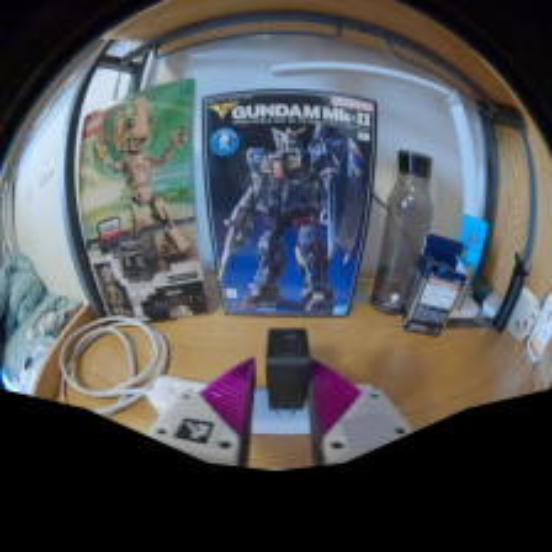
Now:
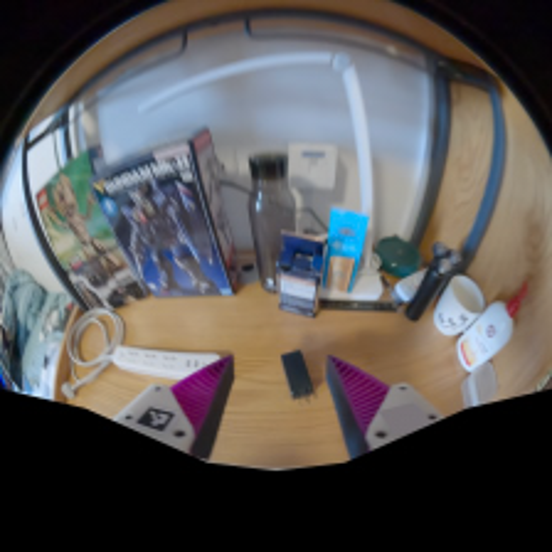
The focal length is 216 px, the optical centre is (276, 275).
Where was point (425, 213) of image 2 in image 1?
[485, 243]
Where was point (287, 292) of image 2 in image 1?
[427, 301]
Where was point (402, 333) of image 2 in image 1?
[497, 342]
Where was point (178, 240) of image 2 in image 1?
[317, 218]
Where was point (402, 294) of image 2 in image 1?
[489, 310]
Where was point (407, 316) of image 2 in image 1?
[495, 329]
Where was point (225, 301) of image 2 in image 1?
[334, 324]
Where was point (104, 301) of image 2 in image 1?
[136, 306]
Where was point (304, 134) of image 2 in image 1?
hidden
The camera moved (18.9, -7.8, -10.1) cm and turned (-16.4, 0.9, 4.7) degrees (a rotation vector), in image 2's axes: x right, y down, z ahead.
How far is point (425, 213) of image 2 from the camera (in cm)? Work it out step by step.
In image 1: (485, 243)
Lens distortion: too large to triangulate
Depth by eye ≈ 41.8 cm
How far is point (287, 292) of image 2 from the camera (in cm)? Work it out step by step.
In image 1: (427, 301)
Lens distortion: too large to triangulate
Depth by eye ≈ 34.8 cm
